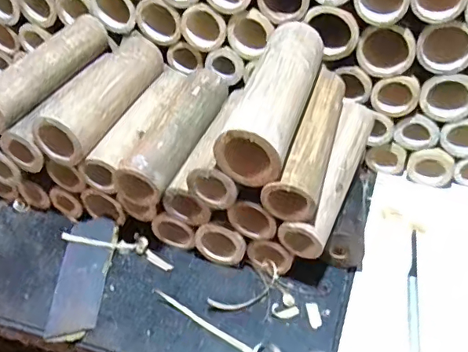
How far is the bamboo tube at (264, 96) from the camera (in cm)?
45.7
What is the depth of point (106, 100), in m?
0.503
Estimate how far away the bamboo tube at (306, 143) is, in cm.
47.0
